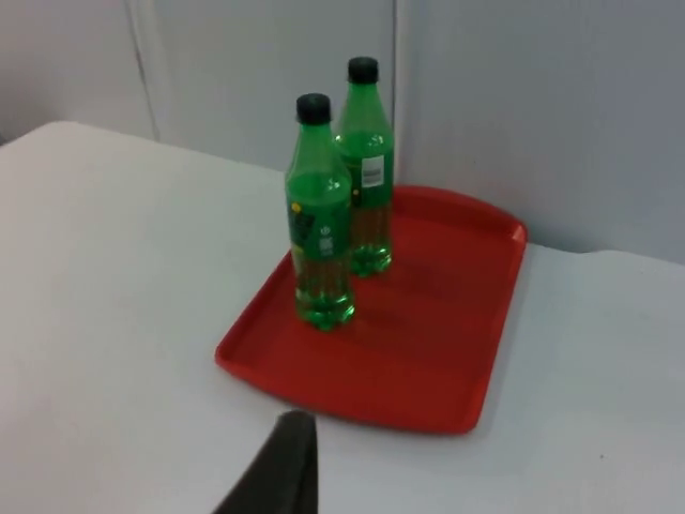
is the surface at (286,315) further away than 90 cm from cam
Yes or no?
no
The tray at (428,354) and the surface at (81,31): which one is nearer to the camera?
tray at (428,354)
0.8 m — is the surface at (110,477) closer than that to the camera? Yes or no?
yes
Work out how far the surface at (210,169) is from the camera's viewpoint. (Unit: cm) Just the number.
95.9
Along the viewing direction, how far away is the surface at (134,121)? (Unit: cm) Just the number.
103.2
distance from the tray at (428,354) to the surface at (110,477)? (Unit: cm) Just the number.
30.5
